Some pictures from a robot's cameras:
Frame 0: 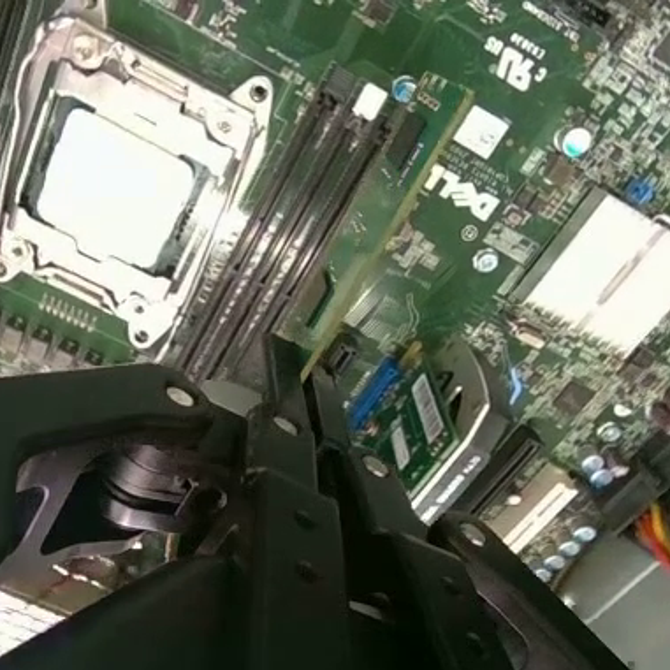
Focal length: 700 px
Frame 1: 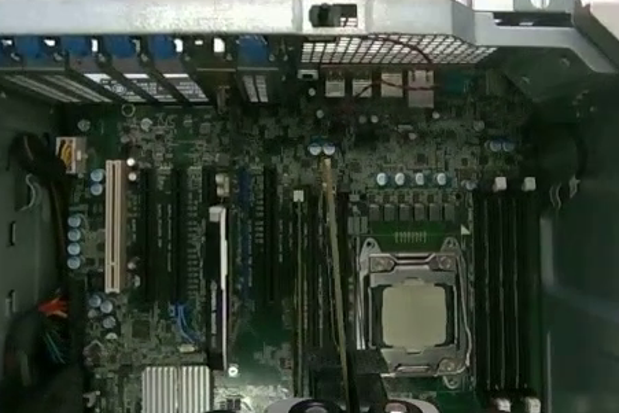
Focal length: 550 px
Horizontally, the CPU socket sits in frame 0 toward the left.
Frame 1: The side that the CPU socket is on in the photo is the right.
